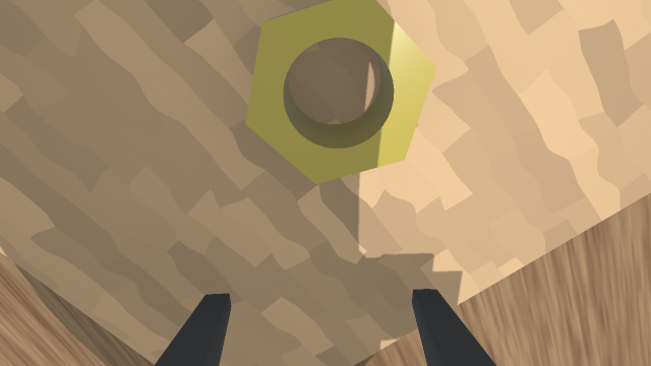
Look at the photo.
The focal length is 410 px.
distance camera to the nut at <359, 134> = 10 cm
the surface at <478, 26> range from camera = 10 cm
farthest of the surface at <555, 325> and the surface at <366, 117> = the surface at <555, 325>
Distance (the surface at <96, 324>, the nut at <359, 134>) = 12 cm
the surface at <282, 263> depth estimate = 13 cm
distance from camera to the surface at <61, 218> = 12 cm
the surface at <96, 324> distance from lens = 14 cm
